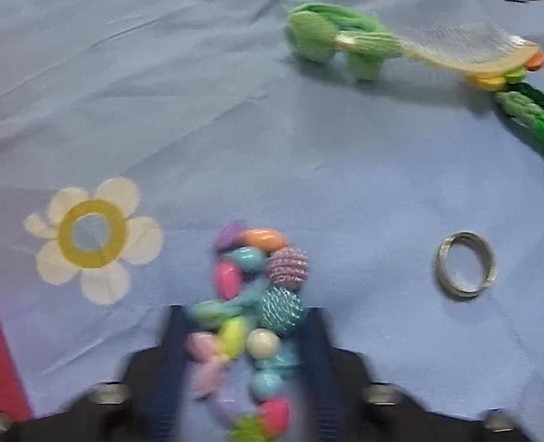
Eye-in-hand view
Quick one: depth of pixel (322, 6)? 16.9 centimeters
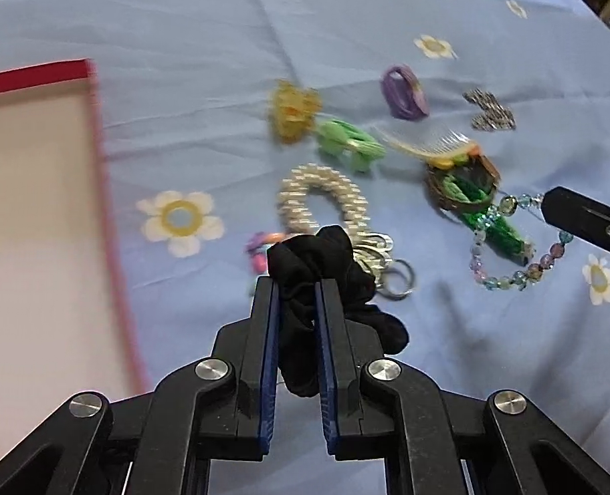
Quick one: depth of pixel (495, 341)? 24.3 centimeters
